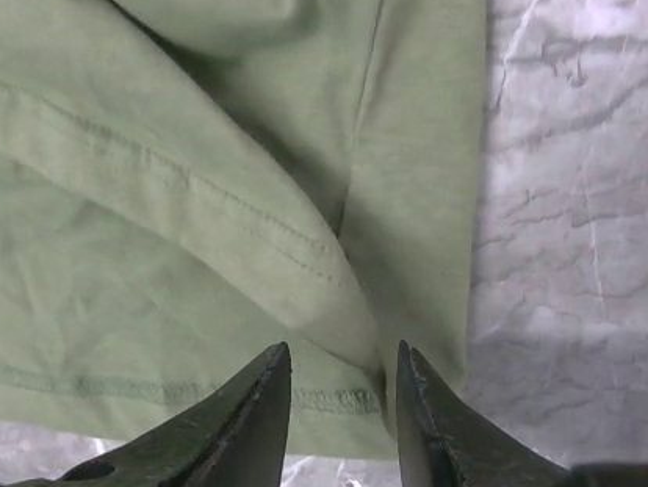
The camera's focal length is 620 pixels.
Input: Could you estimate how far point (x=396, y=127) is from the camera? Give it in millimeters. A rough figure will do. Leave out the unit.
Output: 162
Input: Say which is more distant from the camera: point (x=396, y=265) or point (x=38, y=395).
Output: point (x=38, y=395)
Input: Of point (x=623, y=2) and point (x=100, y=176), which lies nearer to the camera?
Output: point (x=623, y=2)
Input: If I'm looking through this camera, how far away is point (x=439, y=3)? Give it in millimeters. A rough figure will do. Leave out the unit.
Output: 155
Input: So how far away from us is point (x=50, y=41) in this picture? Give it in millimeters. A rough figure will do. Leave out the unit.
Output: 160
